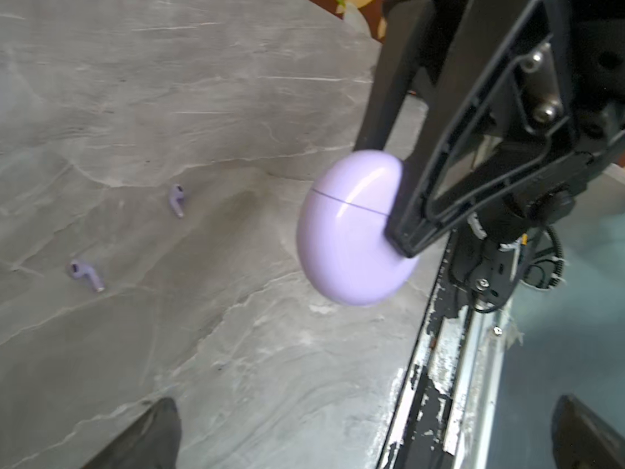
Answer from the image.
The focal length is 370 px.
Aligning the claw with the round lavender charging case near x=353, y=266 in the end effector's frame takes 0.1 in to the left and 0.9 in up.
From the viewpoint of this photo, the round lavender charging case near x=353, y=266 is 4.5 in away.
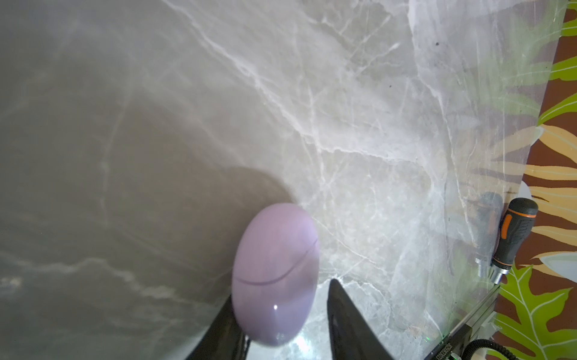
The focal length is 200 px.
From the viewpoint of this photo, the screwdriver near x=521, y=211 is 13.0 in away.
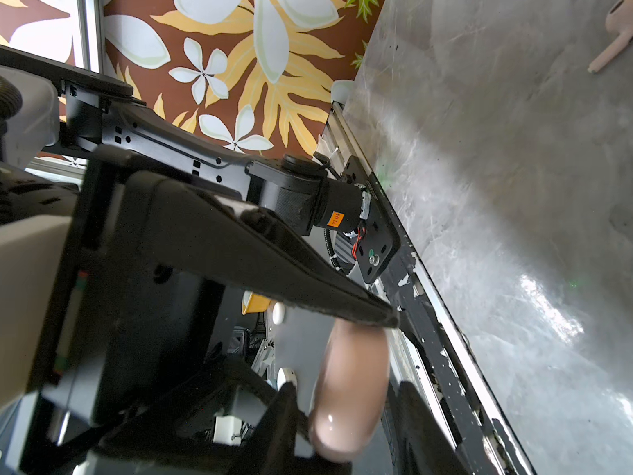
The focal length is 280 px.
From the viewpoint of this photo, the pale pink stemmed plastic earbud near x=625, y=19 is 5.7 in away.
